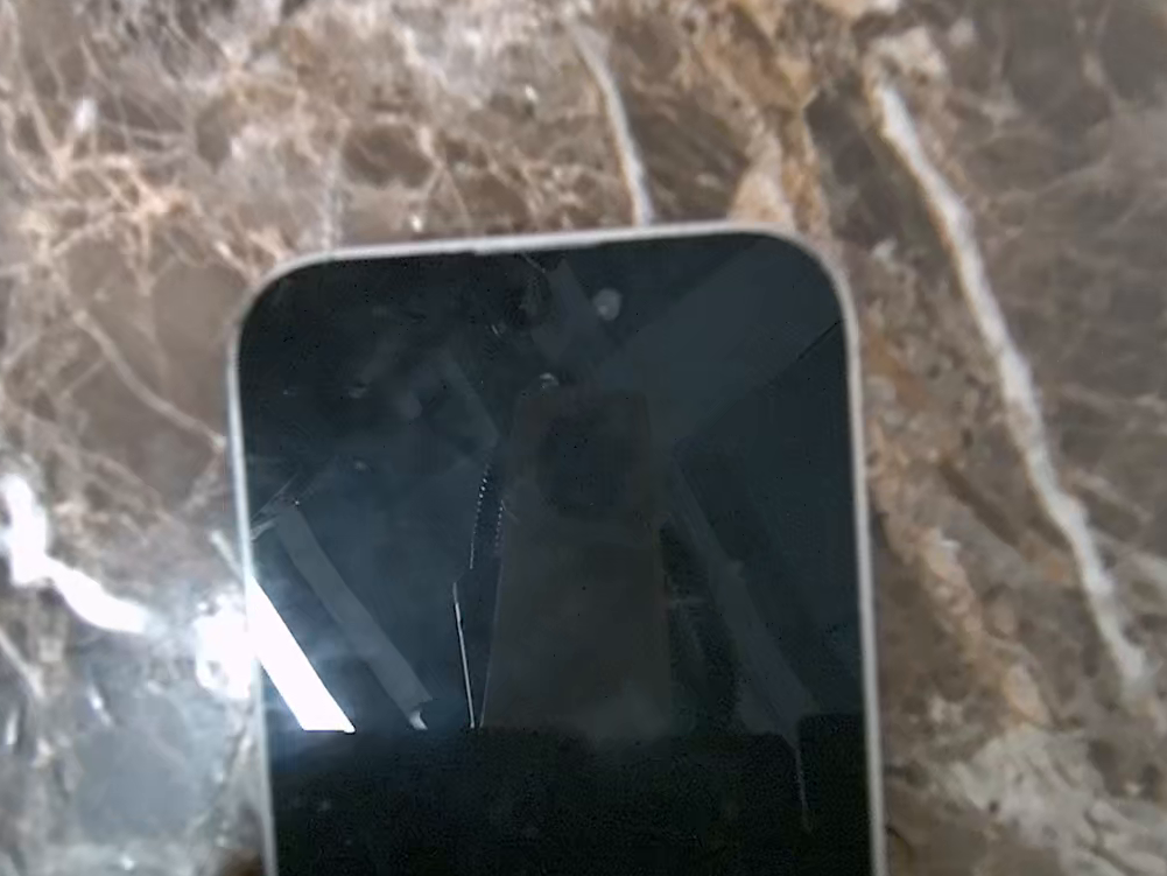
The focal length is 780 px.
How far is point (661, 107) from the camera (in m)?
0.099
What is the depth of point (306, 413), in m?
0.095
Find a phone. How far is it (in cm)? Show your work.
Location: (553, 498)
Opposite edges: (265, 745), (873, 707)
Size in the image = sqrt((873 - 265)^2 + (745 - 707)^2) = 609 px
Actual size ≈ 7.7 cm
Distance = focal length * actual size / size in the image = 780 * 7.7 / 609 = 9.9 cm
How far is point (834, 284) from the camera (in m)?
0.100
